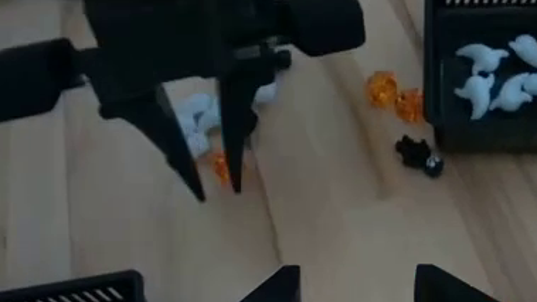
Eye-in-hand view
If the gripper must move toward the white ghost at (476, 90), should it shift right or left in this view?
right

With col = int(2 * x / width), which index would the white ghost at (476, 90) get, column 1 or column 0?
column 1

